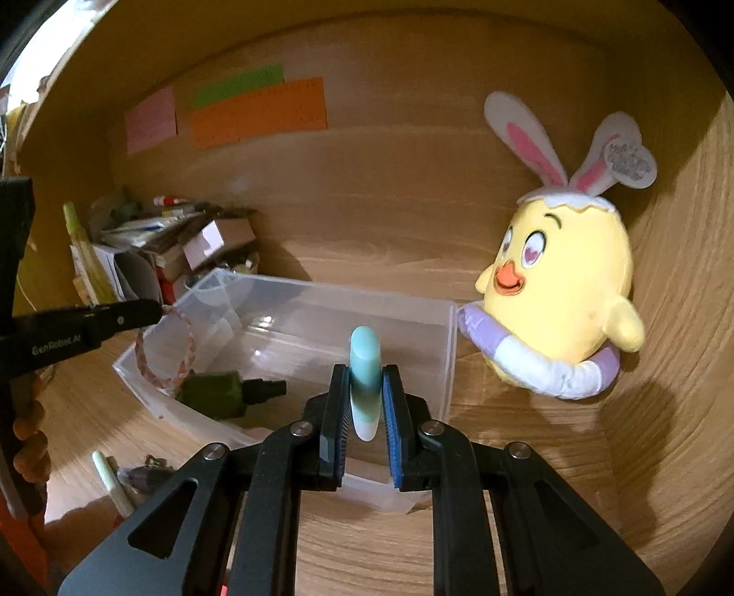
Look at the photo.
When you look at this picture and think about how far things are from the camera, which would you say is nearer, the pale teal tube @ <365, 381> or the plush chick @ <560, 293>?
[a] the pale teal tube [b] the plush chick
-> a
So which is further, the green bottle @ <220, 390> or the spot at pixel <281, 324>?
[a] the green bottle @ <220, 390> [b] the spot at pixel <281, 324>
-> b
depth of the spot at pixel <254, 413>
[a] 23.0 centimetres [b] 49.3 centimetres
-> a
